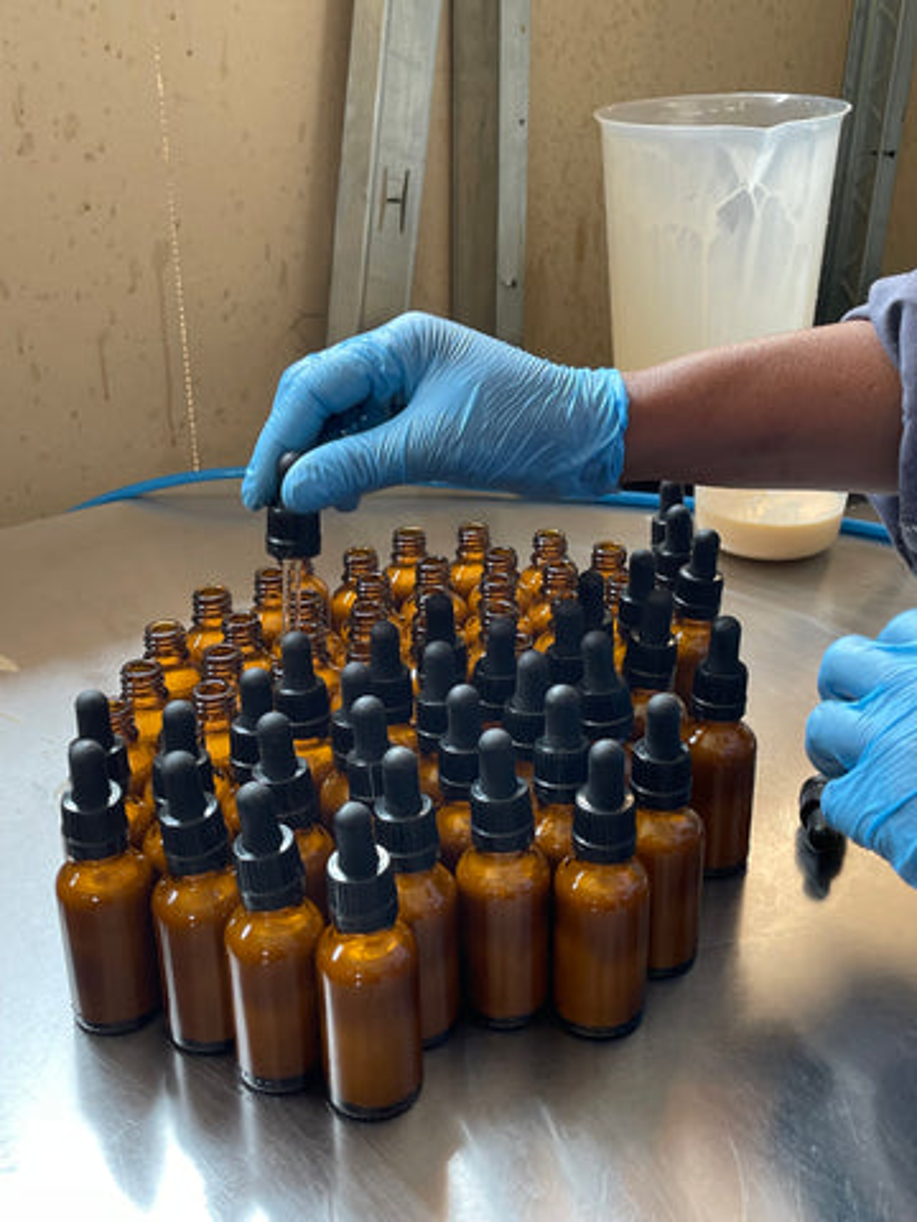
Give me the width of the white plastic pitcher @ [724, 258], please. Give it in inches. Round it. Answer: My estimate is 5 in.
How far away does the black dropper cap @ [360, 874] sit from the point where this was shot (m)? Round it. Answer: Looks like 0.55 m.
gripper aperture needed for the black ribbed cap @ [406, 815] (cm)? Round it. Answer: Around 2 cm across.
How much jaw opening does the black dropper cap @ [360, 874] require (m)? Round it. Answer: Around 0.02 m across.
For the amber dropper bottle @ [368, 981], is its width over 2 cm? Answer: Yes.
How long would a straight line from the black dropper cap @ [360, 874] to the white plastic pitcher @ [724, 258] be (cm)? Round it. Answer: I'd say 66 cm.
